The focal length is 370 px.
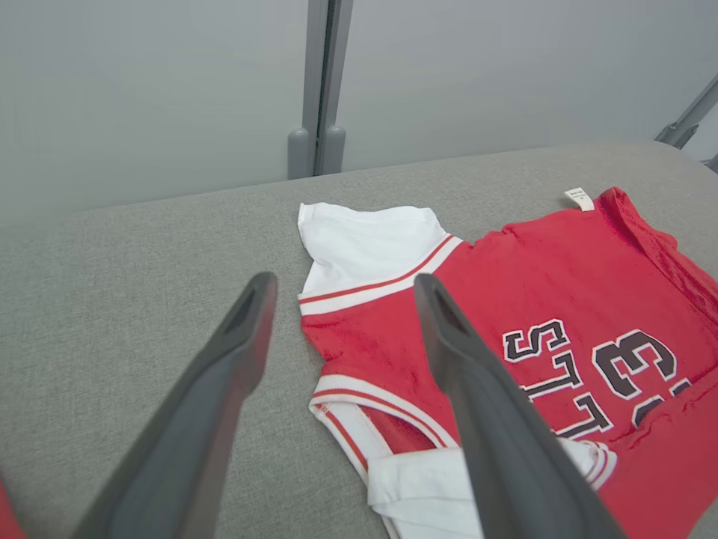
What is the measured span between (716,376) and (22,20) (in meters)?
0.792

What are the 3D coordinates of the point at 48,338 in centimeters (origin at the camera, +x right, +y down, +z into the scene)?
(-21.9, 4.9, 25.2)

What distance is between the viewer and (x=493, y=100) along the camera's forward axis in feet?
2.447

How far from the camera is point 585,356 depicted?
0.294 m

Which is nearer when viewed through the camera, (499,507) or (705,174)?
(499,507)

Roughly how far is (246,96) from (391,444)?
0.549 m

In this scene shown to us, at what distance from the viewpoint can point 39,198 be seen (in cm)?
58.1

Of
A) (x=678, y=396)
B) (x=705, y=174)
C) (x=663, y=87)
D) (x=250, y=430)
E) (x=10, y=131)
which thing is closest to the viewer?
(x=250, y=430)

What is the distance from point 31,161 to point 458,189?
62.3cm

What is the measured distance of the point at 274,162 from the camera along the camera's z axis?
0.690 metres

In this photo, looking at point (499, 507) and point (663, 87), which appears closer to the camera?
point (499, 507)

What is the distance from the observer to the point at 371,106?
664 millimetres

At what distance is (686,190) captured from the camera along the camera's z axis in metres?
0.496

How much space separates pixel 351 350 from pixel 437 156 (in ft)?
2.184

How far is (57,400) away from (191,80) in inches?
18.40

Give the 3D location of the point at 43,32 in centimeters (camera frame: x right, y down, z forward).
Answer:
(-38.3, -28.8, 41.6)

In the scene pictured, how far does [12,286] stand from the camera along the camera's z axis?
277 mm

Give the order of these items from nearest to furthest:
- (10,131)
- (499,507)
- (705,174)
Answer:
(499,507) → (10,131) → (705,174)

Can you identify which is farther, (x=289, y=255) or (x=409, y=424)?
(x=289, y=255)

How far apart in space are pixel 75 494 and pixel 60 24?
0.517 m

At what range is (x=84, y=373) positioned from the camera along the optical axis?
240mm

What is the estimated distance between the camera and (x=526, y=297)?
0.319 meters

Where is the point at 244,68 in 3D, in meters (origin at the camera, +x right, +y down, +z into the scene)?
(-0.171, -0.300, 0.536)
